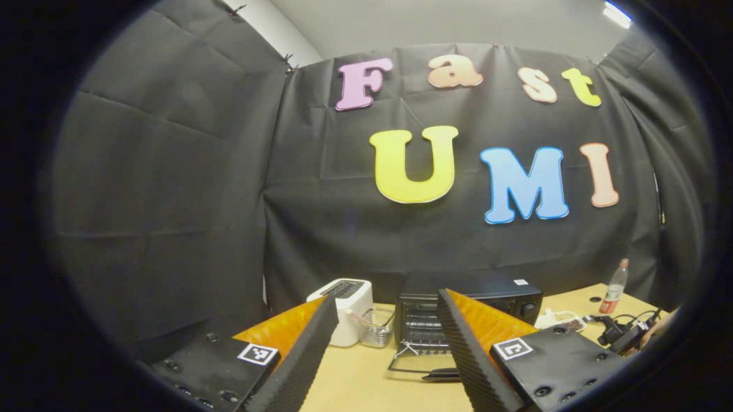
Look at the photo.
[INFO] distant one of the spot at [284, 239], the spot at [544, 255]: the spot at [284, 239]
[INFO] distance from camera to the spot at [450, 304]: 12 cm
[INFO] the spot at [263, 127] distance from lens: 94 cm
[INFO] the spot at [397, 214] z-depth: 81 cm
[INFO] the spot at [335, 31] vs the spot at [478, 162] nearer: the spot at [478, 162]
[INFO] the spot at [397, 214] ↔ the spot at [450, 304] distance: 69 cm
